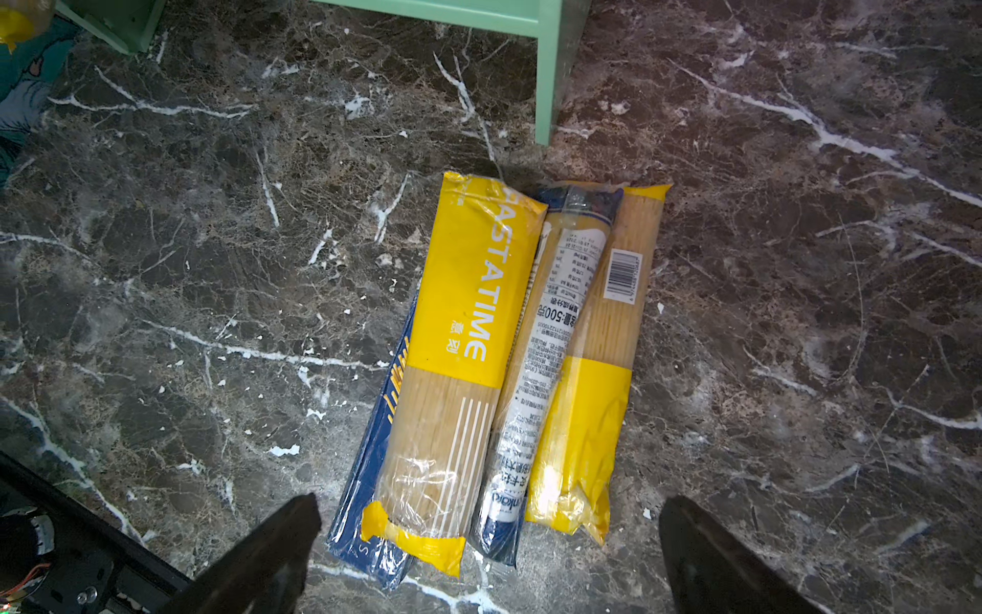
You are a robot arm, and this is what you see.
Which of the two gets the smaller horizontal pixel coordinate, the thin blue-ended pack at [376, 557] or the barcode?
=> the thin blue-ended pack
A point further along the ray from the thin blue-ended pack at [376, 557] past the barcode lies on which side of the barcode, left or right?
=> right
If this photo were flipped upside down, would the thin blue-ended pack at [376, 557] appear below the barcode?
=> no
